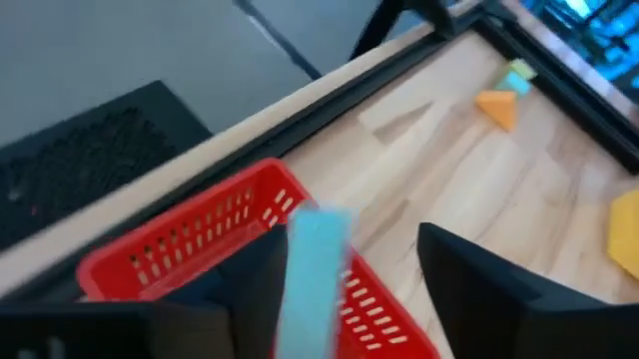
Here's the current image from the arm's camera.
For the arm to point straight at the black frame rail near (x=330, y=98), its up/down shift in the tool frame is 2.8 cm up.
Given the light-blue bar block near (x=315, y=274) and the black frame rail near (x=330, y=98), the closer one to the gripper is the light-blue bar block.
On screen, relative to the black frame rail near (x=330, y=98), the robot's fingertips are lower.
